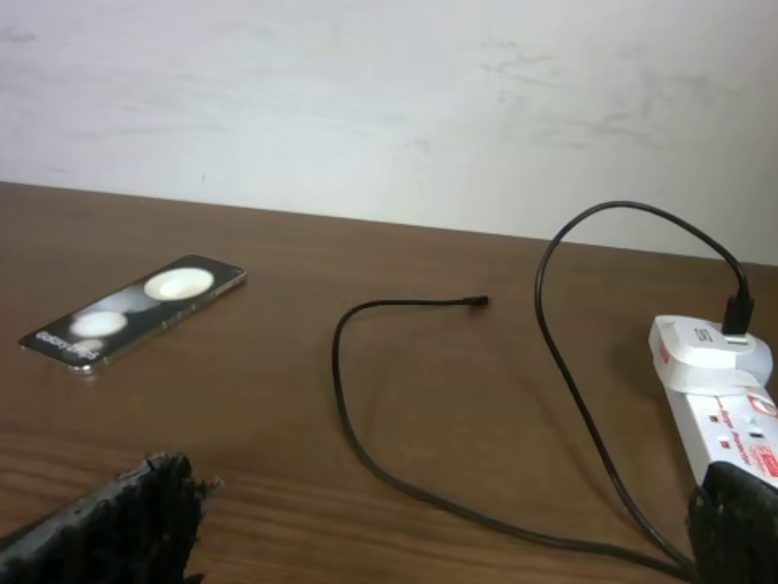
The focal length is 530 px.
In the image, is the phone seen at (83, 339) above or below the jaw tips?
above
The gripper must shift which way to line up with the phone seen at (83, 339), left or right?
left
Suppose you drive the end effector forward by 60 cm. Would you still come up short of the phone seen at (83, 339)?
no
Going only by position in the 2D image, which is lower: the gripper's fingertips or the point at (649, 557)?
the point at (649, 557)
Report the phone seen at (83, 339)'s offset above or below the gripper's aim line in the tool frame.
12.5 cm down
